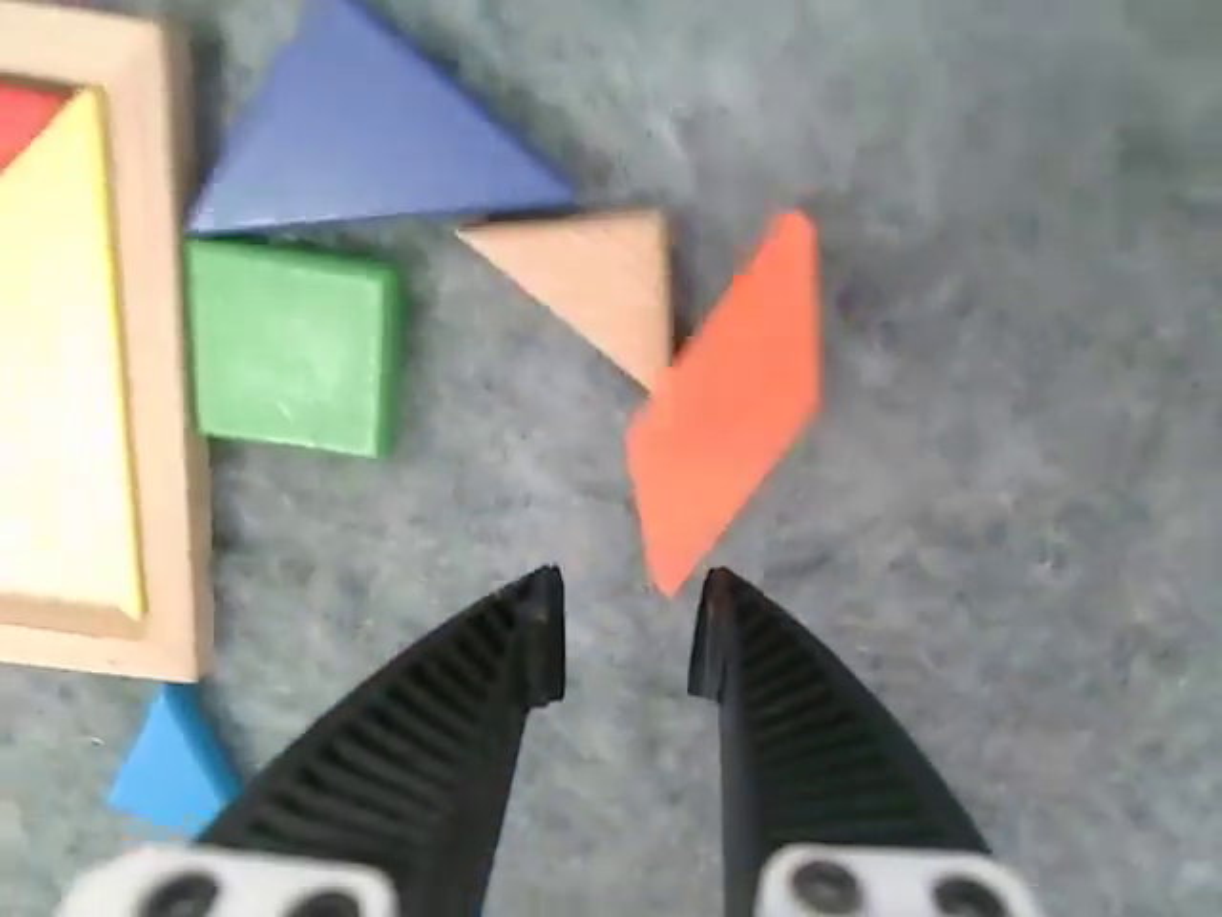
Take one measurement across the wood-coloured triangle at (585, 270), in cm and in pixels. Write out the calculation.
True size ≈ 2.2 cm
Endpoints: (552, 312), (634, 211)
Size in the image = √((634 - 552)² + (312 - 211)²) = 130 px
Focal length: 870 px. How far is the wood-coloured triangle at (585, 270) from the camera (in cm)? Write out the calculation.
Distance from the camera = focal length · true size / size in the image = 870 · 2.2 / 130 = 14.7 cm
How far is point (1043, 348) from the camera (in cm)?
15.8
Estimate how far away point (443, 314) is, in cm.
15.8
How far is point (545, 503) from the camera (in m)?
0.172
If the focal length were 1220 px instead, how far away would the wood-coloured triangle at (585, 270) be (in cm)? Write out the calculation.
Distance from the camera = focal length · true size / size in the image = 1220 · 2.2 / 130 = 20.6 cm
